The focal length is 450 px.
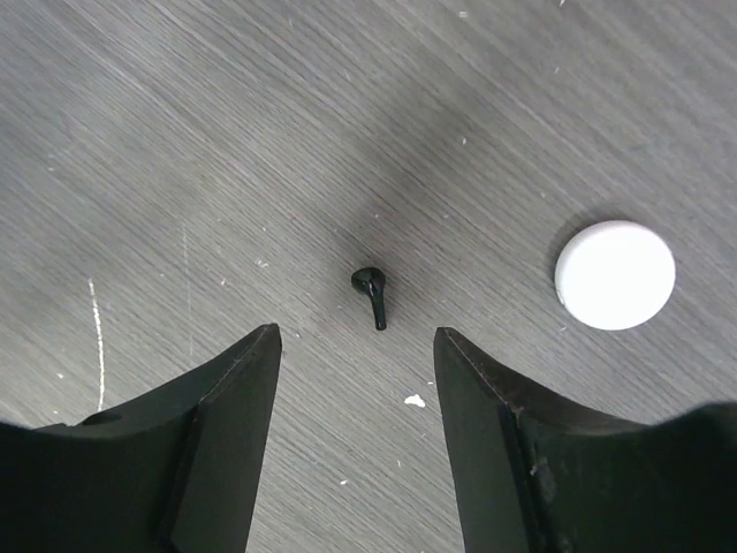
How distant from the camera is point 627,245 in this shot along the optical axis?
0.193m

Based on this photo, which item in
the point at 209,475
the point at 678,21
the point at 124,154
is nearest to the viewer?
the point at 209,475

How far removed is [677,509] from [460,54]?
202 mm

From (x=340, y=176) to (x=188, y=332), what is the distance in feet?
0.375

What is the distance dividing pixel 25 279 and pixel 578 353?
292 millimetres

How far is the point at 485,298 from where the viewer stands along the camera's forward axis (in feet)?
0.726

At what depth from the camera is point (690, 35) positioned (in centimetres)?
19.1

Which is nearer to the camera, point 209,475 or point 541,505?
point 541,505

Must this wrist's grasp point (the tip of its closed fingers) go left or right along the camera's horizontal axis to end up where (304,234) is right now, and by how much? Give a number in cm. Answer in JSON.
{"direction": "left", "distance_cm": 2.6}

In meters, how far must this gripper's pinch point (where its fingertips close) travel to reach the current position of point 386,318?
0.080

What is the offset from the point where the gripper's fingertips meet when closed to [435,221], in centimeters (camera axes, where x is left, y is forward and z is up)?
(-3.7, 6.7, 4.6)

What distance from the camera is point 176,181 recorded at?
0.734 feet

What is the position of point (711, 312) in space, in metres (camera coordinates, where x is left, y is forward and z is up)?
(-0.166, 0.213, -0.015)

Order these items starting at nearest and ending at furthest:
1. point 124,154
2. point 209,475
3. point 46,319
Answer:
1. point 209,475
2. point 124,154
3. point 46,319

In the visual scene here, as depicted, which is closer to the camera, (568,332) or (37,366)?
(568,332)

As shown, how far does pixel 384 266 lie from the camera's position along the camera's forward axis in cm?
22.3

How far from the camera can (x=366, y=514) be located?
25.1cm

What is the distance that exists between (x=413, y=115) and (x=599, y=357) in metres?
0.148

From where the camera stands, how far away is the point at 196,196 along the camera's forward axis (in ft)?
0.736

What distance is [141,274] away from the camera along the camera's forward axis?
23.5 cm

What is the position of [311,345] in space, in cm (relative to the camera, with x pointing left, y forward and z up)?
(2.6, 23.4, -3.3)

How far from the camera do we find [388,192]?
0.707ft

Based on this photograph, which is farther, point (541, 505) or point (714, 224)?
point (714, 224)

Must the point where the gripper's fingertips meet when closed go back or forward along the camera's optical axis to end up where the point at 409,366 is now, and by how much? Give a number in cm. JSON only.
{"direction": "forward", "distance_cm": 8.2}

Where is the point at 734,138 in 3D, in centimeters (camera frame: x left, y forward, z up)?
(-16.4, 19.7, 6.3)

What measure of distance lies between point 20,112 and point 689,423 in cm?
28.9

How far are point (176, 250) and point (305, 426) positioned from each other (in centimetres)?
11.5
